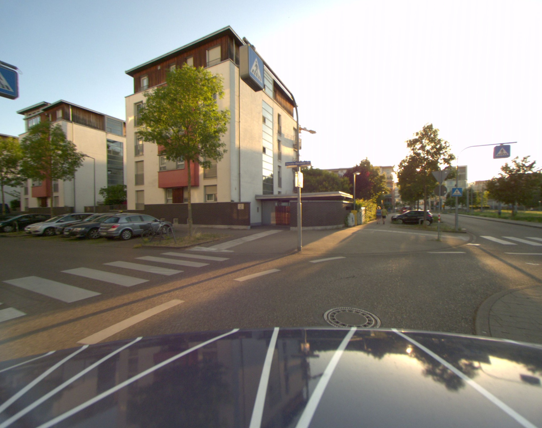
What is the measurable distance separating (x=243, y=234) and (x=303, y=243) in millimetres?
4543

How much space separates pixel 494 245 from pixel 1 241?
2911 centimetres

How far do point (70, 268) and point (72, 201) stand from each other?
2890 centimetres

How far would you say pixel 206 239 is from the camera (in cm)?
1228

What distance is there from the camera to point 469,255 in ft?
30.2

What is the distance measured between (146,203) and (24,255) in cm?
1191

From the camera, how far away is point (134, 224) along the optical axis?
529 inches

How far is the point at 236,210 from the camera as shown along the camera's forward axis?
1670 cm

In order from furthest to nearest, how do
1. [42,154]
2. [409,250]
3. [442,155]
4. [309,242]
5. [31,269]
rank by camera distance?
1. [42,154]
2. [442,155]
3. [309,242]
4. [409,250]
5. [31,269]

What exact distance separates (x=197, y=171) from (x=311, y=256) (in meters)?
12.6

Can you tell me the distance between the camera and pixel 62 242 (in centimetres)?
1355

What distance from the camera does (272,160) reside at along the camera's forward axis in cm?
2306

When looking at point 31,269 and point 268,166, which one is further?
point 268,166

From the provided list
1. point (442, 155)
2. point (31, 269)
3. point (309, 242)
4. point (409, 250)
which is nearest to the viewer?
point (31, 269)

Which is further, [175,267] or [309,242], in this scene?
[309,242]

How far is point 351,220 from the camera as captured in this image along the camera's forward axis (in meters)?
17.6

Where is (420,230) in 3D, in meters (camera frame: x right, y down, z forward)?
(11.40, 1.25, 17.09)

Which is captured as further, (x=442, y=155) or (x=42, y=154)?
(x=42, y=154)

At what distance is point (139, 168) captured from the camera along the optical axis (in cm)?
2202

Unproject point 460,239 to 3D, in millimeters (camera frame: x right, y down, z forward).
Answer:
(11498, 1543, 13514)

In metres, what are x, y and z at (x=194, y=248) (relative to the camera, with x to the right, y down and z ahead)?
(-3.46, 1.54, 10.48)

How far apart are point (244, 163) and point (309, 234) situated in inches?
322

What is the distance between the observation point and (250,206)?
19152 millimetres
